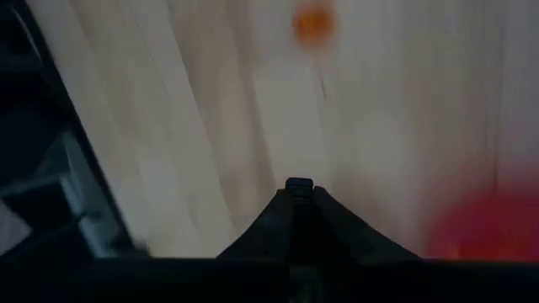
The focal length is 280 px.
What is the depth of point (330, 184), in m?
0.19
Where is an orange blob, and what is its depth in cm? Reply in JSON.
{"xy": [313, 21], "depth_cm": 15.4}
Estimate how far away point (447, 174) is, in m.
0.16
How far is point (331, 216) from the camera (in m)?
0.08
